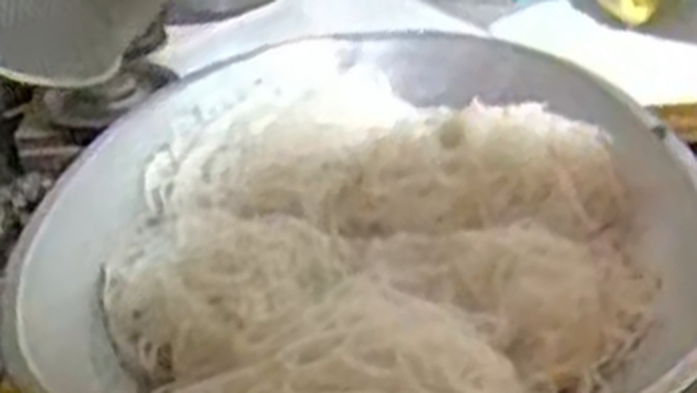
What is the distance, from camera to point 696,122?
0.74 metres

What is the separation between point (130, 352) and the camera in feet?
1.87

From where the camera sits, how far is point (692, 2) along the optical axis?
82.1 cm

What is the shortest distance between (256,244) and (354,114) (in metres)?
0.13

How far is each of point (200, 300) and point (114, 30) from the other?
0.451 ft

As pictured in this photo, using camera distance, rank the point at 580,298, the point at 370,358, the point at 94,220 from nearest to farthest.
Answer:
the point at 370,358
the point at 580,298
the point at 94,220

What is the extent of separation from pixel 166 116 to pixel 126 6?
0.20m

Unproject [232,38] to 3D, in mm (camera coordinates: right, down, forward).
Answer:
(-77, -105, 862)

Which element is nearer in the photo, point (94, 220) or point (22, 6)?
point (22, 6)

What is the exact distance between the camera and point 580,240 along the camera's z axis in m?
0.60

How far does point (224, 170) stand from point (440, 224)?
0.12m

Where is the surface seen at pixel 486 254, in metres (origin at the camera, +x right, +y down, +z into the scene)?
(0.063, 0.026, 0.585)

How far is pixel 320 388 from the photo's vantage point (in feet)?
1.64

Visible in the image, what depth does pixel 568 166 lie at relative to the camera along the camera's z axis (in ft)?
2.08

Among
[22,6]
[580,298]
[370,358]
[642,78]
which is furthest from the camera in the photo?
[642,78]

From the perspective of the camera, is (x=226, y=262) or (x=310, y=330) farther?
(x=226, y=262)

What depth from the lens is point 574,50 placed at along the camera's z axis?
87.7 centimetres

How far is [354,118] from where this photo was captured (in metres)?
0.70

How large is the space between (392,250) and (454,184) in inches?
2.22

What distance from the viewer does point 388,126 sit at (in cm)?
69.3

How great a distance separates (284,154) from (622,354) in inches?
8.39

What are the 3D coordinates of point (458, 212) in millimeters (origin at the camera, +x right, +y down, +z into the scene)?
(53, 8, 623)

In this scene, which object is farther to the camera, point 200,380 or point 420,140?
point 420,140
